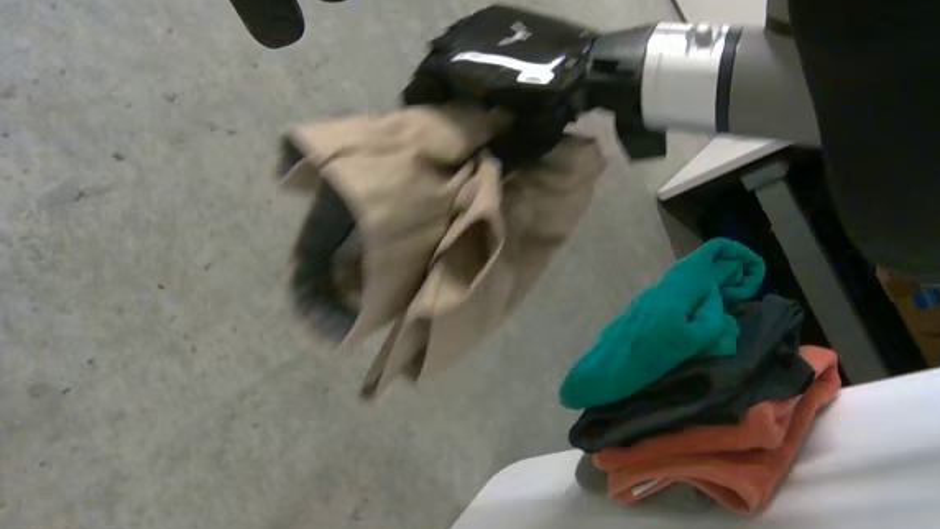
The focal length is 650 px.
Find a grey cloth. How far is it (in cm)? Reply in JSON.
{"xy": [710, 390], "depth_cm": 57.2}
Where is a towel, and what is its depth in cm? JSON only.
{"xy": [677, 322], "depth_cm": 57.5}
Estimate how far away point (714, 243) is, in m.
0.650
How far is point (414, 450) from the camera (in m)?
0.856
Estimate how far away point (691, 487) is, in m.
0.608
